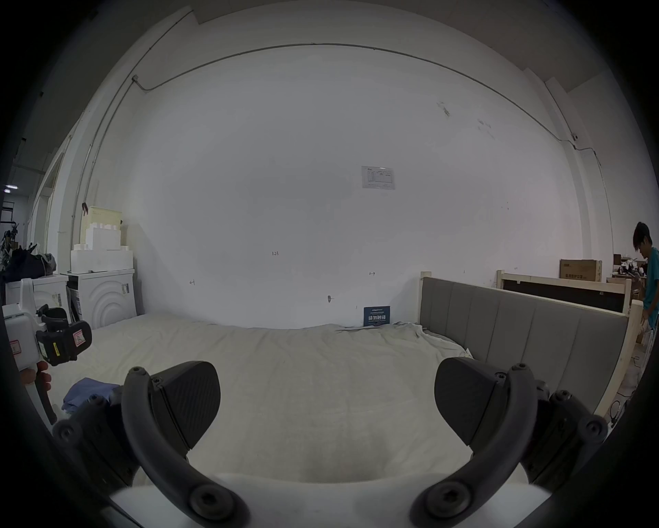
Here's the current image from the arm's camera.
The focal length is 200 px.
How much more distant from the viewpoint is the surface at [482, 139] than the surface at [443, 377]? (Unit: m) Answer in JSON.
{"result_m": 1.15}

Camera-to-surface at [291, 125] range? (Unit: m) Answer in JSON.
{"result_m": 1.16}

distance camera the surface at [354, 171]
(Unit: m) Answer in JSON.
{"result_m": 1.19}

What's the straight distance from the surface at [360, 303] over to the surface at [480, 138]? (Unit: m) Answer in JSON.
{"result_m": 1.90}

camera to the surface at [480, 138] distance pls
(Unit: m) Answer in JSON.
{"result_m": 1.23}

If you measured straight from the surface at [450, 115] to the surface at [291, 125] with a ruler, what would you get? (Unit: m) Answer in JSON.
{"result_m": 1.42}

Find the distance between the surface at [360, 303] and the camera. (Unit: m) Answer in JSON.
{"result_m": 1.22}

